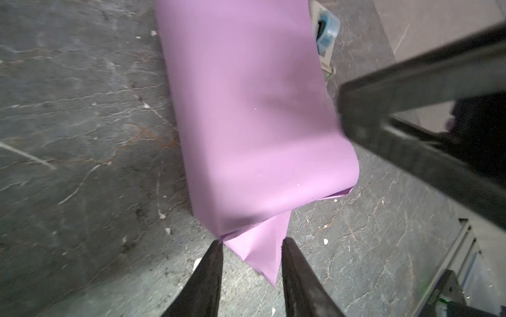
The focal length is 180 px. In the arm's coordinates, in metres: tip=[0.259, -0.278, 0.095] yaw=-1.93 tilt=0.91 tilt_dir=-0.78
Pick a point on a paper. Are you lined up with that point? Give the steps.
Paper: at (246, 110)
Where the gripper would land if it went straight down: (209, 238)
Offset right in the picture ~ -0.003 m
Offset up in the picture ~ 0.081 m
Picture right, in the arm's axes = (cos(yaw), sin(yaw)) = (cos(-1.93), sin(-1.93)) = (-0.352, -0.936)
Picture up, in the arm's axes = (-sin(yaw), cos(yaw)) = (0.936, -0.352)
Move = offset right * picture right + offset up * picture up = -0.003 * (-0.352, -0.936) + 0.081 * (0.936, -0.352) = (0.077, -0.026) m
New position = tip + move = (0.259, -0.278) + (0.077, -0.026) = (0.336, -0.304) m
Distance to move = sqrt(0.077**2 + (-0.026)**2) = 0.081 m
Lined up (within 0.02 m)? 0.081 >= 0.02, so no
